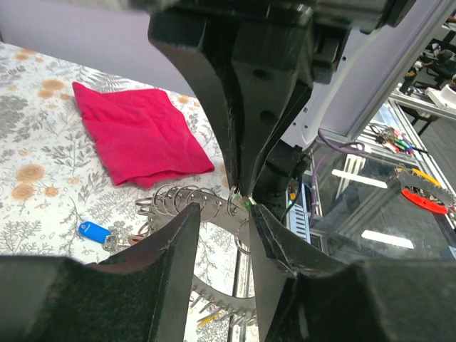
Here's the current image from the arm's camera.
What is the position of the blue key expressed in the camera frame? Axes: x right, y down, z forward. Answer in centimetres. -21.0, 8.2, 41.1
